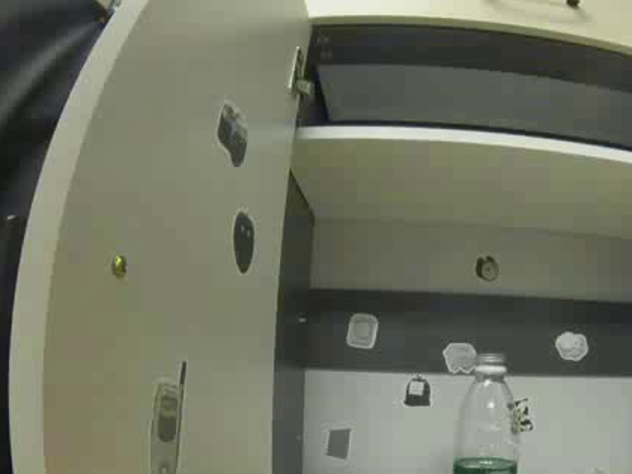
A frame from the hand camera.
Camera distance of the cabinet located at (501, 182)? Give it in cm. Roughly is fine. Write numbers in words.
forty-nine centimetres

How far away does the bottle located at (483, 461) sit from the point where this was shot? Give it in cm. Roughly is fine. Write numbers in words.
thirty-five centimetres

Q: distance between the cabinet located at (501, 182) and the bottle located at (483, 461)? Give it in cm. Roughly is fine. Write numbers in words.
thirty-two centimetres

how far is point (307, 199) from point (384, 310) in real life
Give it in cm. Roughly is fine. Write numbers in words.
nineteen centimetres

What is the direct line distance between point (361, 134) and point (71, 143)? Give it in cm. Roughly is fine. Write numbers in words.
thirty-three centimetres

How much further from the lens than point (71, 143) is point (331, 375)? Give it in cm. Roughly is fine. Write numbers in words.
forty-seven centimetres

